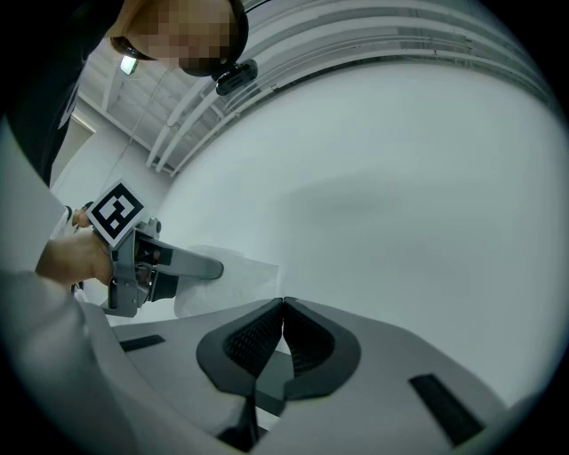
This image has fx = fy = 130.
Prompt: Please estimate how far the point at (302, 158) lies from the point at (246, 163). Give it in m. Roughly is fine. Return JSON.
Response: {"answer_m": 0.24}

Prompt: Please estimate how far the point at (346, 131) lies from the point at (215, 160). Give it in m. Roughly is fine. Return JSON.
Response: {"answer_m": 0.72}

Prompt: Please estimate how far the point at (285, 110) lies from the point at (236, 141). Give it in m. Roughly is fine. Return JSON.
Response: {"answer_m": 0.32}

